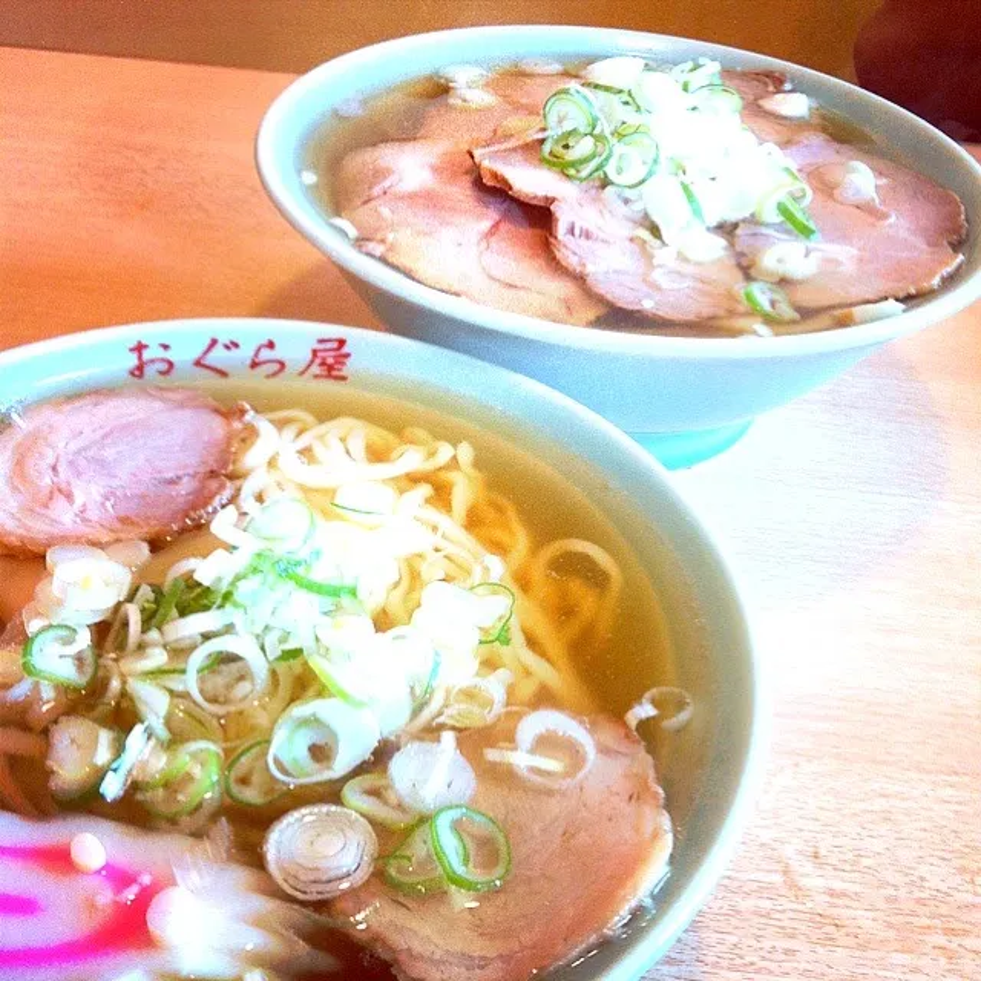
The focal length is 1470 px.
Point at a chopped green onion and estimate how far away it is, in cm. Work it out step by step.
Pixel: (321, 741)
Endpoints: (269, 759), (377, 722)
Apparent size = sqrt((377 - 269)^2 + (759 - 722)^2) = 114 px
True size ≈ 2.4 cm
Distance = focal length * true size / apparent size = 1470 * 2.4 / 114 = 30.9 cm
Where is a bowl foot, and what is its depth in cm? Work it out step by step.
Pixel: (690, 443)
Endpoints: (646, 449), (751, 423)
Apparent size = sqrt((751 - 646)^2 + (449 - 423)^2) = 108 px
True size ≈ 2.9 cm
Distance = focal length * true size / apparent size = 1470 * 2.9 / 108 = 39.5 cm
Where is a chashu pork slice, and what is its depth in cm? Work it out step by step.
Pixel: (613, 242)
Endpoints: (472, 150), (727, 316)
Apparent size = sqrt((727 - 472)^2 + (316 - 150)^2) = 304 px
True size ≈ 8.1 cm
Distance = focal length * true size / apparent size = 1470 * 8.1 / 304 = 39.2 cm
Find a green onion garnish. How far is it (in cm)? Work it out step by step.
Pixel: (187, 782)
Endpoints: (155, 816), (219, 750)
Apparent size = sqrt((219 - 155)^2 + (816 - 750)^2) = 92 px
True size ≈ 1.9 cm
Distance = focal length * true size / apparent size = 1470 * 1.9 / 92 = 30.4 cm
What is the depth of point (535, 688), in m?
0.328
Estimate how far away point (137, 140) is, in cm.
52.1
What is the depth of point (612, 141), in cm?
40.5
